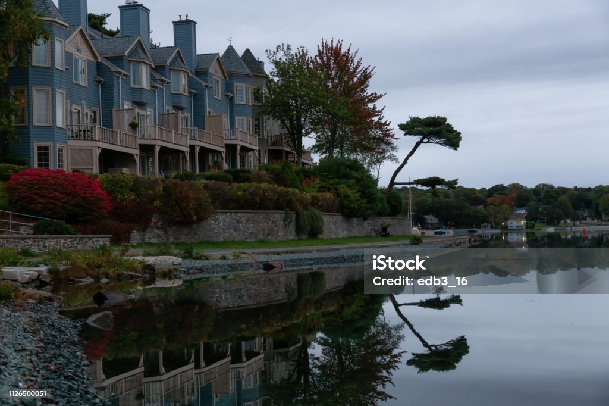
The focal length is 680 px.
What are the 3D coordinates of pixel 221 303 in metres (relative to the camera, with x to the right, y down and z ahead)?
(-2.34, 2.83, 19.23)

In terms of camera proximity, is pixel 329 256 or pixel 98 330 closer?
pixel 98 330

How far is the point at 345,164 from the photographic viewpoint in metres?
50.5

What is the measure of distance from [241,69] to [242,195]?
75.4ft

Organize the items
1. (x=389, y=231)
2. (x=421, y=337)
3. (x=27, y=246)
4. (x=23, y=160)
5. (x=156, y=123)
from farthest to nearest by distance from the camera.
(x=389, y=231) > (x=156, y=123) > (x=23, y=160) > (x=27, y=246) > (x=421, y=337)

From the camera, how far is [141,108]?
147 ft

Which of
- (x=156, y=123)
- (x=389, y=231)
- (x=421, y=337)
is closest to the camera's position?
(x=421, y=337)

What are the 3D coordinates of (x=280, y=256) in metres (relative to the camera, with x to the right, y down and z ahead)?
(-1.18, 2.64, 33.44)

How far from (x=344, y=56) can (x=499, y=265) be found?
28.3 meters

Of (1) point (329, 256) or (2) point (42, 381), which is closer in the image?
(2) point (42, 381)

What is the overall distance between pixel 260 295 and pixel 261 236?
17809 millimetres

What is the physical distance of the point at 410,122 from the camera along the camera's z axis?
61.8 m

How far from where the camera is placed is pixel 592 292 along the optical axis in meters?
22.8

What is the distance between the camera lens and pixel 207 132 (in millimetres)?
49062

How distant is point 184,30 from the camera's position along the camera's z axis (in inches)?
2136

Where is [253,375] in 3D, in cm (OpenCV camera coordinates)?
(-85, 286, 1131)

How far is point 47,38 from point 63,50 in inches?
187

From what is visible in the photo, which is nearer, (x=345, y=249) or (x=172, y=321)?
(x=172, y=321)

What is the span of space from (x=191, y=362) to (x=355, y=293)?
10723mm

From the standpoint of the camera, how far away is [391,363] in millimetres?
12008

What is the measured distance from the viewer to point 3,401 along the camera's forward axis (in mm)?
7789

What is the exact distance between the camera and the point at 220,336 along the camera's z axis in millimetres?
14320

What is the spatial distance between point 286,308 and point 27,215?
1503cm
